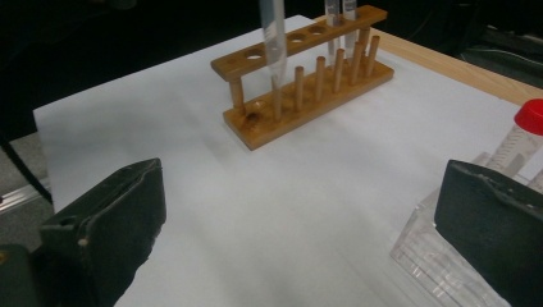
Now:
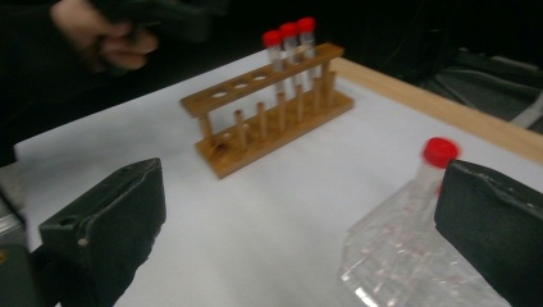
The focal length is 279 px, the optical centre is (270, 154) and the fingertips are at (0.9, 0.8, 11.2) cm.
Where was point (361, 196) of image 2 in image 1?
[409, 173]
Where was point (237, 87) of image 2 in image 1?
[274, 49]
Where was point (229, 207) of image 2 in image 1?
[263, 181]
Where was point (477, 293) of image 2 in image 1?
out of view
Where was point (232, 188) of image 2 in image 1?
[264, 161]
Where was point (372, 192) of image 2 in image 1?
[420, 170]
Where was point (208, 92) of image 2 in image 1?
[243, 53]
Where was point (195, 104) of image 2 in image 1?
[228, 66]
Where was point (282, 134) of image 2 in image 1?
[318, 105]
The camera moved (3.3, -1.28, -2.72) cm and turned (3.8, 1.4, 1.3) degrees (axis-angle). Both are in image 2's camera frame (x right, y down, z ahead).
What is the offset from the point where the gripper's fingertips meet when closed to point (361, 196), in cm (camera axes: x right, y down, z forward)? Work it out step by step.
Match in image 1: (409, 173)
Lens distortion: small
With the camera's turn undone = (409, 173) rotated by (-3.8, -1.4, -1.3) degrees = (402, 188)
Disparity in x = 402 - 361 = 41 px
Pixels from centre = 402 - 270 = 132 px
Depth = (focal length · move right - pixels from centre · move ahead) / disparity = (279 · 3.3 - 132 · (-2.72)) / 41 = (920.7 - (-359.04)) / 41 = 1279.74 / 41 = 31.2 cm
Right of the camera ≈ 10.3 cm
Down from the camera ≈ 4.8 cm
Offset = (right, down, depth) - fingertips = (10.3, 4.8, 31.2) - (0.9, 0.8, 11.2) = (9.4, 4.0, 20.0) cm
Between the fingers? no
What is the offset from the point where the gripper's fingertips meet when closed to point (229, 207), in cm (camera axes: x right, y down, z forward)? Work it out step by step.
Match in image 1: (263, 181)
Lens distortion: small
With the camera's turn undone = (263, 181) rotated by (-3.8, -1.4, -1.3) degrees = (257, 200)
Disparity in x = 257 - 229 = 28 px
Pixels from centre = 257 - 270 = -13 px
Depth = (focal length · move right - pixels from centre · move ahead) / disparity = (279 · 3.3 - (-13) · (-2.72)) / 28 = (920.7 - 35.36) / 28 = 885.34 / 28 = 31.6 cm
Right of the camera = (x - centre x) · depth / focal length = (229 - 270) · 31.6 / 279 = -4.6 cm
Down from the camera = (y - centre y) · depth / focal length = (207 - 154) · 31.6 / 279 = 6.0 cm
Offset = (right, down, depth) - fingertips = (-4.6, 6.0, 31.6) - (0.9, 0.8, 11.2) = (-5.5, 5.2, 20.4) cm
Between the fingers? no
